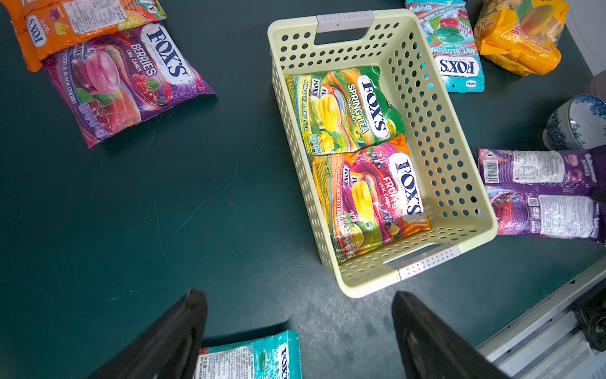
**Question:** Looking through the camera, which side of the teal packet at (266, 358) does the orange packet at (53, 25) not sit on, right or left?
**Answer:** right

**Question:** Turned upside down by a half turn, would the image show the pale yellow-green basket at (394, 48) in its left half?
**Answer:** yes

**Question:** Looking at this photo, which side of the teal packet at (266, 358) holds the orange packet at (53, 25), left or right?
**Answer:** left

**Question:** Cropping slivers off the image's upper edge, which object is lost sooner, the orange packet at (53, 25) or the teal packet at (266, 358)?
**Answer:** the orange packet

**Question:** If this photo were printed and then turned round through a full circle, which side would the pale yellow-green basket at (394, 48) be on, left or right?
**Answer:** right

